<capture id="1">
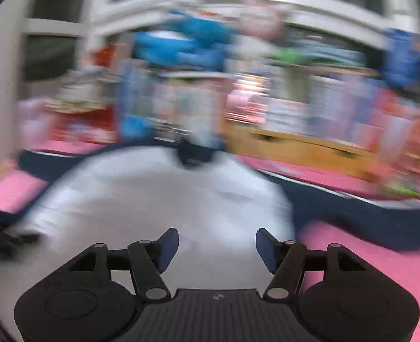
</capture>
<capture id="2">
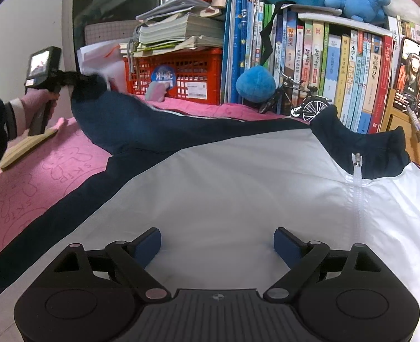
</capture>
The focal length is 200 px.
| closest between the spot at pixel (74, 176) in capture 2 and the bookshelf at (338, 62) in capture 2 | the spot at pixel (74, 176) in capture 2 |
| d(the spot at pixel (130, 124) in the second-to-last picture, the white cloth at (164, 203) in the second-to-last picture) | 36.3 centimeters |
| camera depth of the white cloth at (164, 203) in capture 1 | 29.5 centimeters |
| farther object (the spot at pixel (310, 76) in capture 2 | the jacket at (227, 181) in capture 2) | the spot at pixel (310, 76) in capture 2 |
